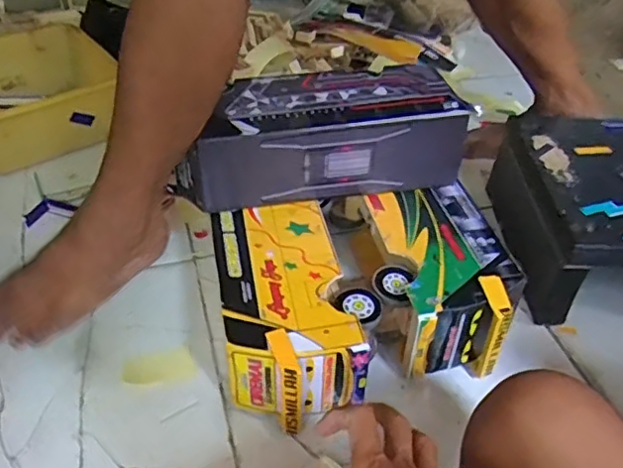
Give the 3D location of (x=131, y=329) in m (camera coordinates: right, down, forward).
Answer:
(-0.214, 0.114, 0.714)

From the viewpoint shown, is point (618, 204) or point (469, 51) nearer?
point (618, 204)

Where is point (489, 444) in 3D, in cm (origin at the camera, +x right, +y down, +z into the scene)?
(13.5, 15.9, 45.6)

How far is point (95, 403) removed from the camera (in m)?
0.642

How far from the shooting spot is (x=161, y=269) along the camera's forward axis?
795 millimetres

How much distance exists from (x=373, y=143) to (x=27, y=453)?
0.495 meters

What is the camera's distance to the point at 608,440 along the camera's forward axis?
427 mm

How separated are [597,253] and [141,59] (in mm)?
509

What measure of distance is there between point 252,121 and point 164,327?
0.863 feet

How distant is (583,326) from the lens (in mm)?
735

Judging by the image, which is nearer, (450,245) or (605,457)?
(605,457)

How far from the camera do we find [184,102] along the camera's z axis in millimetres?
548

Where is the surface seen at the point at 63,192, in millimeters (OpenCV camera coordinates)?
(-367, -61, 890)

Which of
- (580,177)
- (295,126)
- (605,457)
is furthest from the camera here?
(580,177)

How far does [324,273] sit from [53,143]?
1.730 feet

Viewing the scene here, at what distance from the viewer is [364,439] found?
1.348ft

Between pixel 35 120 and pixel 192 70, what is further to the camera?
pixel 35 120

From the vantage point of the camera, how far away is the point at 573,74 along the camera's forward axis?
2.995 feet

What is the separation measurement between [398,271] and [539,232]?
19.5cm

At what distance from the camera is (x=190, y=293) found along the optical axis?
756 mm

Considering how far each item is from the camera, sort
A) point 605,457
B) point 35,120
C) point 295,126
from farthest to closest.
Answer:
point 35,120 > point 295,126 > point 605,457

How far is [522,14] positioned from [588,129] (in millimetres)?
184

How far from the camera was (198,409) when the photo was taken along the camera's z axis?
2.089ft
